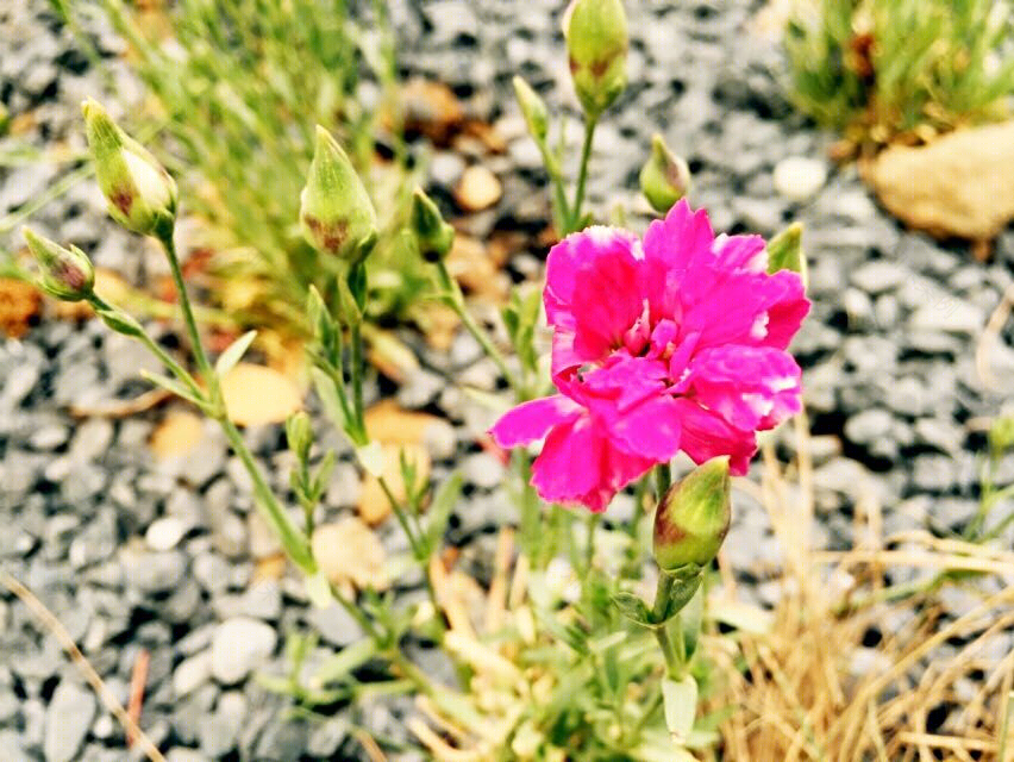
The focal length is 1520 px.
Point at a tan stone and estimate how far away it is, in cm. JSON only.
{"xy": [393, 480], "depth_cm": 32.6}
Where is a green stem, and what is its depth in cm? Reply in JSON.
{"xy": [189, 313], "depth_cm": 21.4}
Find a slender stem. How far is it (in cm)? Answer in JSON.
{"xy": [414, 551], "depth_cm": 26.0}
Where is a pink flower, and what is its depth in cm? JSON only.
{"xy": [657, 356], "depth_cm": 18.9}
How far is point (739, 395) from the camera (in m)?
0.176
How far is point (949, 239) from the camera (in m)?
0.358
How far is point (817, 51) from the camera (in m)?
0.382
